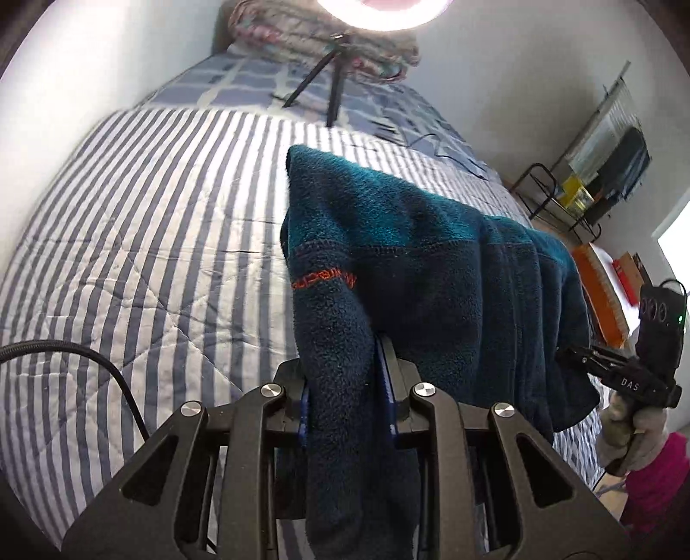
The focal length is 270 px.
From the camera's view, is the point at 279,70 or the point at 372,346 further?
the point at 279,70

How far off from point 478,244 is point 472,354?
0.062m

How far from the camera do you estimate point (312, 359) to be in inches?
3.59

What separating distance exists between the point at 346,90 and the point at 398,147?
0.400 meters

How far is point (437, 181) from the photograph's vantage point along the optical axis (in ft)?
1.579

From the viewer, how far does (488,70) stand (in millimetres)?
1098

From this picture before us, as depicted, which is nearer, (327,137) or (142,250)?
(142,250)

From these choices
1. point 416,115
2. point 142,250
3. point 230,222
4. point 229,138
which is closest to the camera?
point 142,250

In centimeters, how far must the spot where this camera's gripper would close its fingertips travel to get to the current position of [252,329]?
9.8

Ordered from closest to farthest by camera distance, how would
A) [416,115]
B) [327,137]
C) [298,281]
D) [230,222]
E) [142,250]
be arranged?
[298,281], [142,250], [230,222], [327,137], [416,115]

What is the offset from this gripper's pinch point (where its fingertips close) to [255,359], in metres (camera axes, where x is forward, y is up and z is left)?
(0.052, -0.030, 0.068)

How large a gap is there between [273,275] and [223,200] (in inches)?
4.20

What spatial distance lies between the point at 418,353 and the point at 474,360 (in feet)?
0.109

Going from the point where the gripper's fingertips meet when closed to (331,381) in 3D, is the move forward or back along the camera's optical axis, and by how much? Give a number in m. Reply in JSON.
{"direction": "back", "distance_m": 0.043}

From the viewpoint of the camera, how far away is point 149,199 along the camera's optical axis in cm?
21.6

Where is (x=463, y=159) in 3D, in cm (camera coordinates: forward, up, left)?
(67.9, 33.6, -34.3)

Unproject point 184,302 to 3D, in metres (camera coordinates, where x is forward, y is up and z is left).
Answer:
(0.182, -0.023, 0.129)

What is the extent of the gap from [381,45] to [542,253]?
3.309ft

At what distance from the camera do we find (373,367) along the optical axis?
0.330 feet

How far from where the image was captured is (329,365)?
90 millimetres

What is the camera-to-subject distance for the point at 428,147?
2.050 feet

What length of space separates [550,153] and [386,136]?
2055 mm

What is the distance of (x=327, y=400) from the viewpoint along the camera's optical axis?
3.35 inches

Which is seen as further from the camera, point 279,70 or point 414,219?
point 279,70

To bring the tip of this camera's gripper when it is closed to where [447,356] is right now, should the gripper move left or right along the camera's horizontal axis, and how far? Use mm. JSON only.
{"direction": "right", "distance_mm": 50}

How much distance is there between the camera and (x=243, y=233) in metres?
0.243

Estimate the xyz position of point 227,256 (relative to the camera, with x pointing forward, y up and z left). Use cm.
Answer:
(22.2, 1.5, 10.7)
